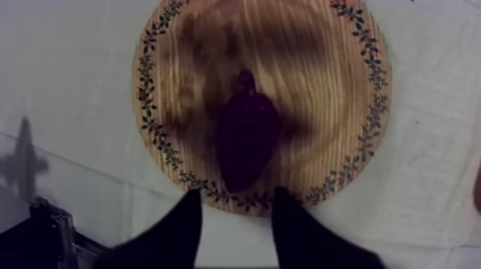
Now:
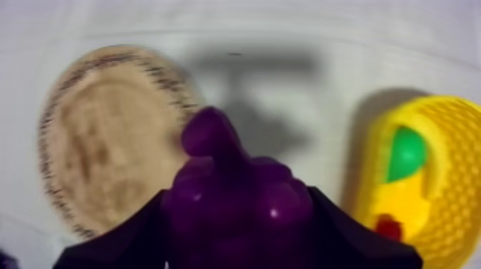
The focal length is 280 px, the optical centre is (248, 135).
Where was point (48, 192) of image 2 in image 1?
[145, 130]
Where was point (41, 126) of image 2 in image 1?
[149, 43]
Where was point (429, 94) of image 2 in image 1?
out of view
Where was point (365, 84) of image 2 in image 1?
out of view
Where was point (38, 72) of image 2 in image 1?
out of view
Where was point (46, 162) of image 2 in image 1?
[149, 90]
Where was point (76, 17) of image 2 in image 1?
out of view
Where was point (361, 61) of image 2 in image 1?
out of view
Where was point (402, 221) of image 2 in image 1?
out of view
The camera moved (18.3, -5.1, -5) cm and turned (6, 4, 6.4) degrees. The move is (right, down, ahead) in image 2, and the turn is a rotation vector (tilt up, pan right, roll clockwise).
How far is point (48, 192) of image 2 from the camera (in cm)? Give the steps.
Same point in image 1: (145, 130)
Lens distortion: too large to triangulate
Depth by eye ~ 36.7 cm
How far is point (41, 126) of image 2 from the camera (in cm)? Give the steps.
Same point in image 1: (149, 43)
Lens distortion: too large to triangulate
Depth by eye ~ 36.3 cm
